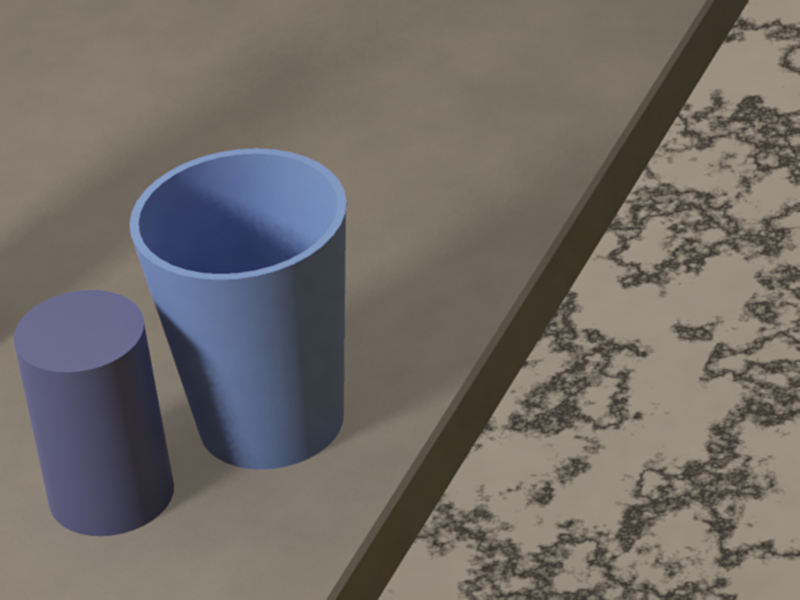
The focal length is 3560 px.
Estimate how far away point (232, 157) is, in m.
1.25
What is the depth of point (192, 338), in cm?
122.2
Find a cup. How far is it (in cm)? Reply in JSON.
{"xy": [258, 322], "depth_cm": 120.9}
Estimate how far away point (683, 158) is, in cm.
252.7
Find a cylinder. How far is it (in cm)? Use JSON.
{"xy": [94, 412], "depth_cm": 120.7}
